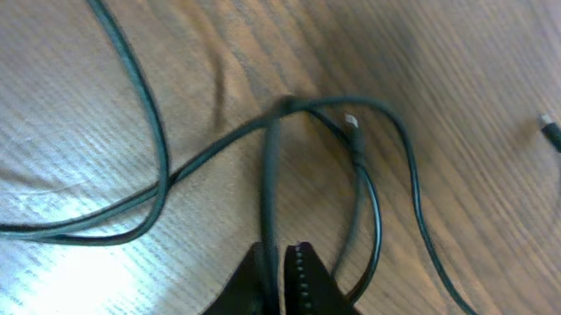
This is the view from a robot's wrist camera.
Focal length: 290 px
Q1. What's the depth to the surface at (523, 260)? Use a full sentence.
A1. In camera coordinates, the surface at (523, 260) has a depth of 21.0 cm.

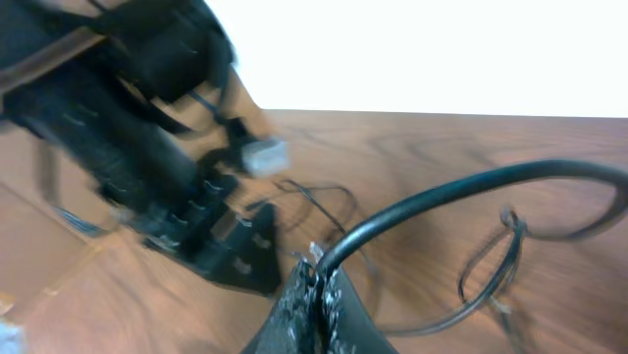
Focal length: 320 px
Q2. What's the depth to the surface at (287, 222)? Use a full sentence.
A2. In camera coordinates, the surface at (287, 222) has a depth of 55.5 cm.

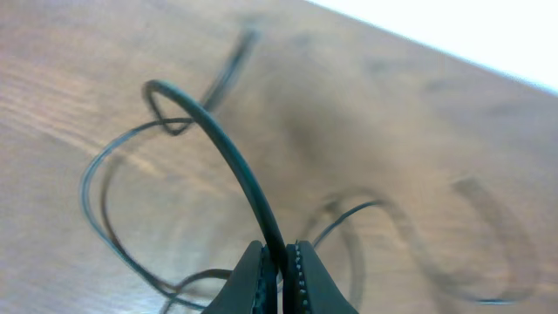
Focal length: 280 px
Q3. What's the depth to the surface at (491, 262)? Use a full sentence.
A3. In camera coordinates, the surface at (491, 262) has a depth of 35.7 cm.

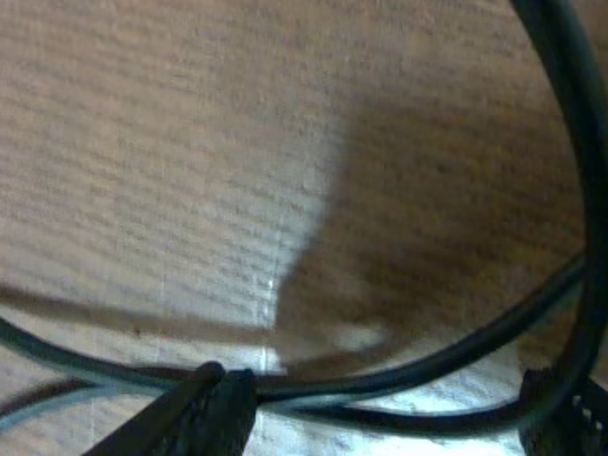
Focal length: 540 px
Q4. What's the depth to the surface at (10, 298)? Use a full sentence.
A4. In camera coordinates, the surface at (10, 298) has a depth of 13.5 cm.

